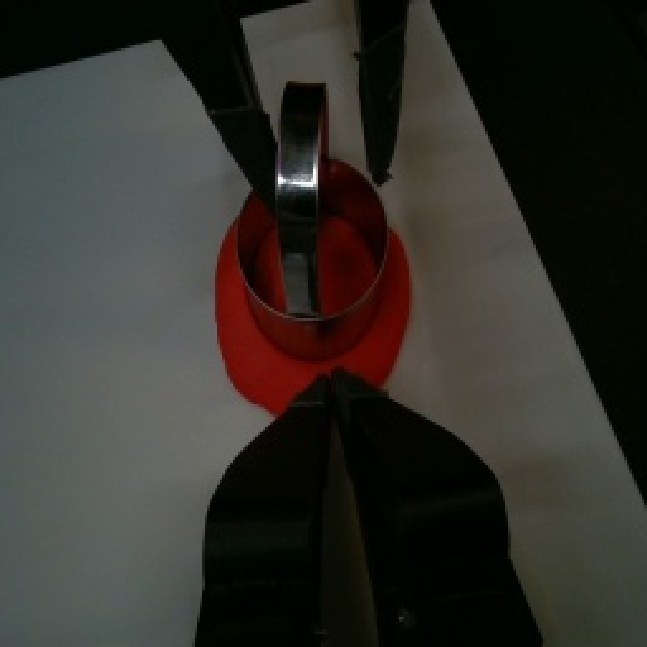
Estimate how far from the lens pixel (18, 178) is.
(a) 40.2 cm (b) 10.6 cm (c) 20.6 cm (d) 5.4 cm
c
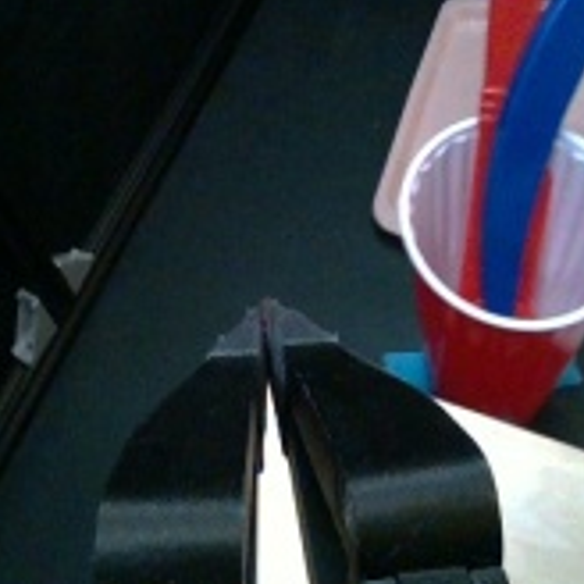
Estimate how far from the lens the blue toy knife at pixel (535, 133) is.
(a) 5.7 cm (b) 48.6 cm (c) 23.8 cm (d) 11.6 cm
c
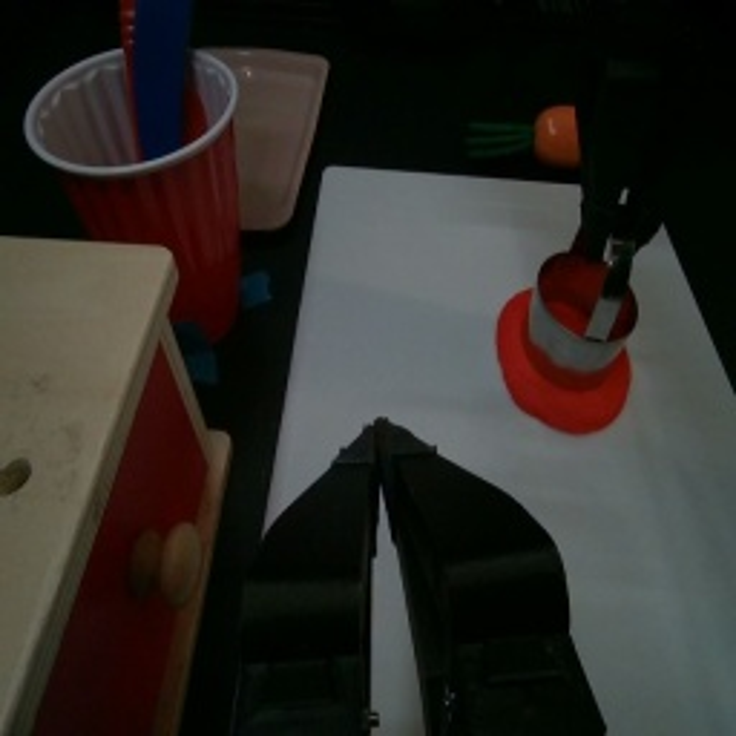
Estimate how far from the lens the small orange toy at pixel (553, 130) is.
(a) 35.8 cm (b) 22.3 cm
a
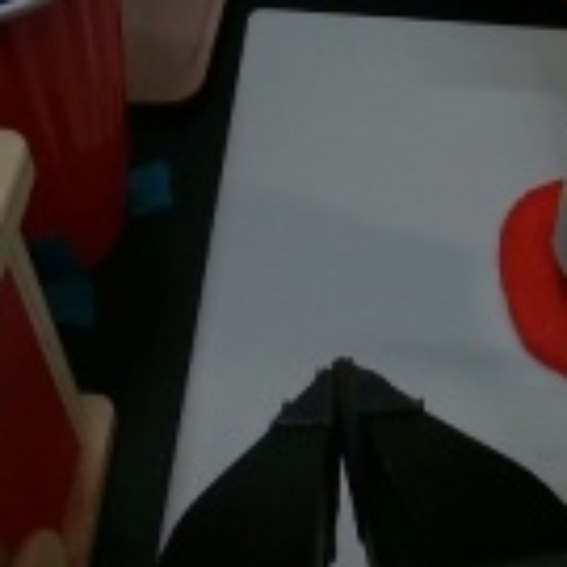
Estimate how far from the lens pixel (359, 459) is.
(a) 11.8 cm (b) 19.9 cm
a
